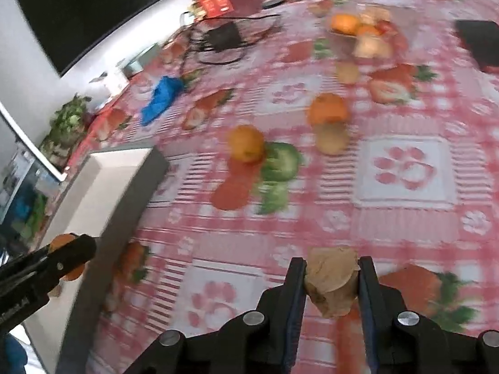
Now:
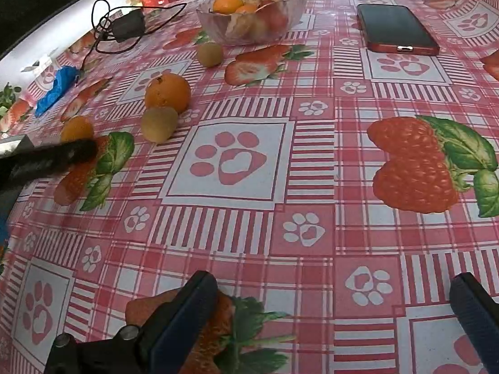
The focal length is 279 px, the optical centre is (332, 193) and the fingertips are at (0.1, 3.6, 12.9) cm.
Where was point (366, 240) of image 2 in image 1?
out of view
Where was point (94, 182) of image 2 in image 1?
[264, 188]
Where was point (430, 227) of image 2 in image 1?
out of view
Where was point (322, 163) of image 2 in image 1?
[477, 173]
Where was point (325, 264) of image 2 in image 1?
[493, 246]
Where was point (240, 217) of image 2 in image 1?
[430, 215]
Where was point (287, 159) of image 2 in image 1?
[452, 170]
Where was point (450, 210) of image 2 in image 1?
out of view
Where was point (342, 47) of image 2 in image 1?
[458, 68]
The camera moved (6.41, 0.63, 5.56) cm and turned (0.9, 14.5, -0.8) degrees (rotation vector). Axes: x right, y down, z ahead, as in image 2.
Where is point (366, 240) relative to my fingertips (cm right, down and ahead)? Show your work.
In image 1: out of view, so can't triangulate
Depth by eye ≈ 12.7 cm
Right of the camera = (x - centre x) · depth / focal length = (366 - 332) · 12.7 / 279 = 1.5 cm
Down from the camera = (y - centre y) · depth / focal length = (240 - 193) · 12.7 / 279 = 2.1 cm
Offset = (right, down, depth) - fingertips = (1.5, 2.1, 12.7) - (0.1, 3.6, 12.9) = (1.4, -1.5, -0.2) cm
Is that point where the fingertips would close? maybe
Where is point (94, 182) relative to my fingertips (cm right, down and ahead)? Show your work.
In image 1: (264, 188)
Lens distortion: too large to triangulate
Depth by eye ≈ 15.0 cm
Right of the camera ≈ -17.5 cm
Down from the camera ≈ -0.8 cm
Offset = (right, down, depth) - fingertips = (-17.5, -0.8, 15.0) - (0.1, 3.6, 12.9) = (-17.6, -4.4, 2.1) cm
Is that point where the fingertips would close? no
